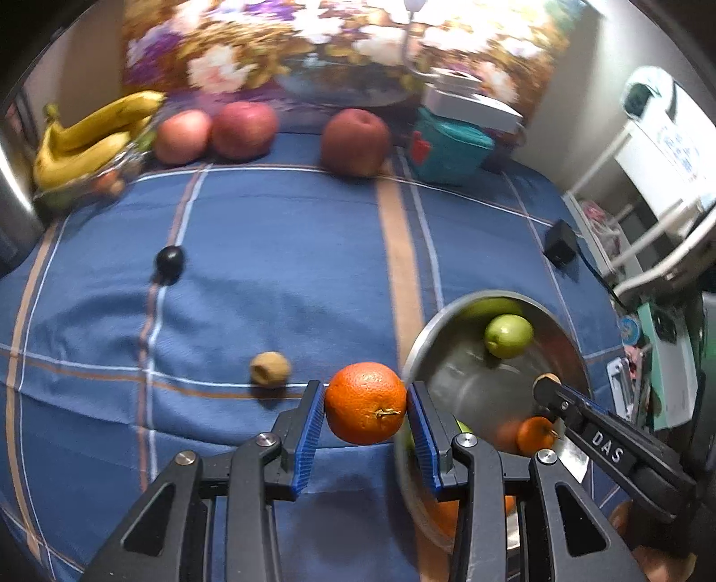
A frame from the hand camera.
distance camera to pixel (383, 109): 28.4 centimetres
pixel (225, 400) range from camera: 16.8 centimetres
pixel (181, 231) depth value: 20.7 centimetres
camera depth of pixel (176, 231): 20.5 centimetres
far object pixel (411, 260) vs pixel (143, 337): pixel (411, 260)
